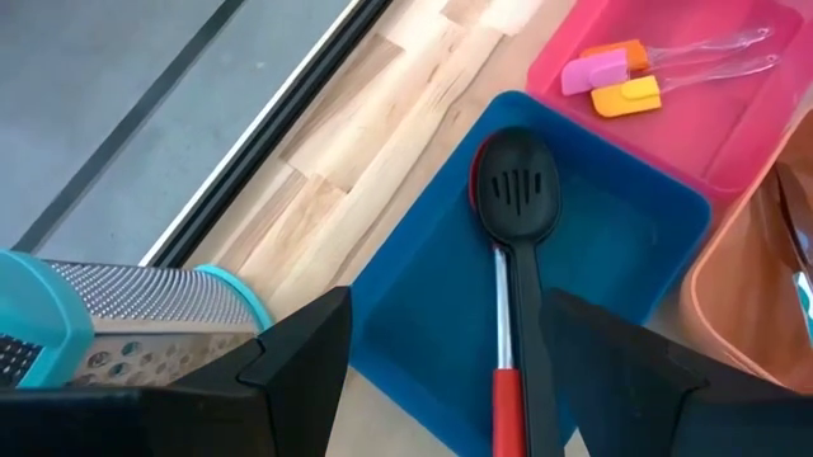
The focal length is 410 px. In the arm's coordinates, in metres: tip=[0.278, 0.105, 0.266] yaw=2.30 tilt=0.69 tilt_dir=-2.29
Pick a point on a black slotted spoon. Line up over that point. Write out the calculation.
Black slotted spoon: pixel (516, 191)
Spot straight below the gripper: (452, 352)
Gap right in the image ≈ 0.059 m
Gap up in the image ≈ 0.130 m
Image right, in the arm's axes = (cos(yaw), sin(yaw)) = (cos(2.30), sin(2.30)) = (-0.666, 0.746)
Image up, in the arm's axes = (-sin(yaw), cos(yaw)) = (-0.746, -0.666)
Move = gap right * image right + gap up * image up = 0.059 * (-0.666, 0.746) + 0.130 * (-0.746, -0.666) = (-0.136, -0.043) m
New position = tip + move = (0.278, 0.105) + (-0.136, -0.043) = (0.142, 0.062) m
Length of the move = sqrt((-0.136)^2 + (-0.043)^2) = 0.143 m
Already lined up (within 0.02 m)? 0.143 >= 0.02, so no
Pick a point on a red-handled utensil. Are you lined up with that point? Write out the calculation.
Red-handled utensil: pixel (510, 406)
Spot straight below the gripper: (452, 352)
Gap right in the image ≈ 0.038 m
Gap up in the image ≈ -0.039 m
Image right, in the arm's axes = (cos(yaw), sin(yaw)) = (cos(2.30), sin(2.30)) = (-0.666, 0.746)
Image up, in the arm's axes = (-sin(yaw), cos(yaw)) = (-0.746, -0.666)
Move = gap right * image right + gap up * image up = 0.038 * (-0.666, 0.746) + (-0.039) * (-0.746, -0.666) = (0.004, 0.054) m
New position = tip + move = (0.278, 0.105) + (0.004, 0.054) = (0.282, 0.159) m
Length of the move = sqrt(0.004^2 + 0.054^2) = 0.054 m
Lined up (within 0.02 m)? 0.054 >= 0.02, so no
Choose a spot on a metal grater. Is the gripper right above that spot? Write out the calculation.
Metal grater: pixel (114, 316)
Spot straight below the gripper: (452, 352)
Gap right in the image ≈ -0.196 m
Gap up in the image ≈ 0.014 m
Image right, in the arm's axes = (cos(yaw), sin(yaw)) = (cos(2.30), sin(2.30)) = (-0.666, 0.746)
Image up, in the arm's axes = (-sin(yaw), cos(yaw)) = (-0.746, -0.666)
Move = gap right * image right + gap up * image up = -0.196 * (-0.666, 0.746) + 0.014 * (-0.746, -0.666) = (0.120, -0.156) m
New position = tip + move = (0.278, 0.105) + (0.120, -0.156) = (0.398, -0.051) m
Length of the move = sqrt(0.120^2 + (-0.156)^2) = 0.197 m
Lined up (within 0.02 m)? 0.197 >= 0.02, so no
